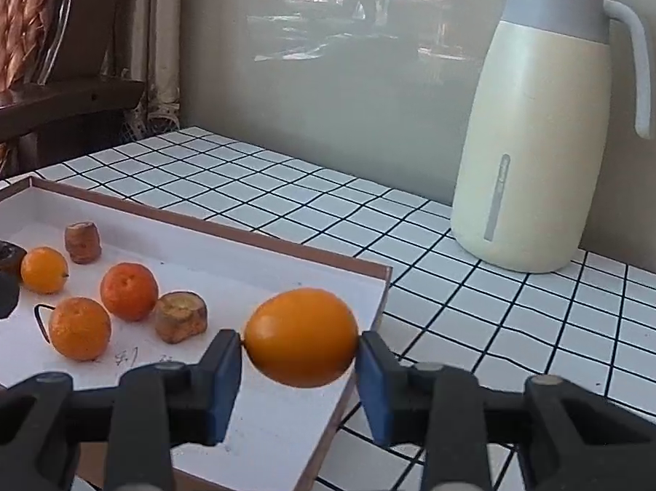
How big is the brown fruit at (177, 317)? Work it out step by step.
Real span ~ 3.5 cm
Edge pixels: (153, 317), (207, 317)
Apparent span = 207 - 153 = 54 px
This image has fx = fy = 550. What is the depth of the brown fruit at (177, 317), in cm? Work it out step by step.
Distance = focal length * real span / apparent span = 550 * 3.5 / 54 = 35.6 cm
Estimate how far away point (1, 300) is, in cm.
18.9
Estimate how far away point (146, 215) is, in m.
0.421
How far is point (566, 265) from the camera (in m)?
0.485
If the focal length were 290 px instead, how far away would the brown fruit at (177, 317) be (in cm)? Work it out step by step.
Distance = focal length * real span / apparent span = 290 * 3.5 / 54 = 18.8 cm
